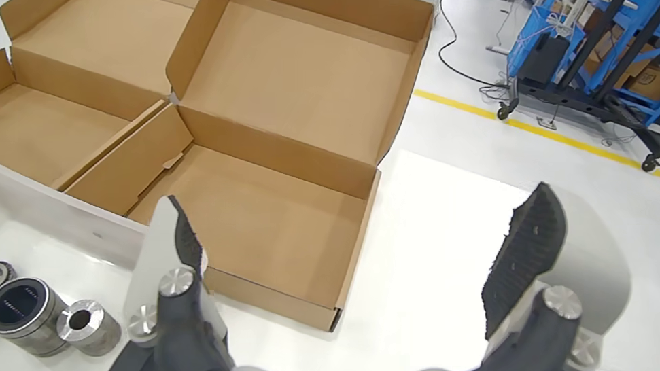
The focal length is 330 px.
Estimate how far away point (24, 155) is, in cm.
42.7
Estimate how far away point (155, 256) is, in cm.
9.2
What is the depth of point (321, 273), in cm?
40.0
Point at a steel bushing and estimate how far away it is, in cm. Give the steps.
Location: (23, 310)
Opposite edges: (14, 344), (46, 284)
Size in the image = √((46 − 14)² + (344 − 284)²) = 68 px
Actual size ≈ 5.5 cm
Distance = focal length × actual size / size in the image = 330 × 5.5 / 68 = 26.7 cm
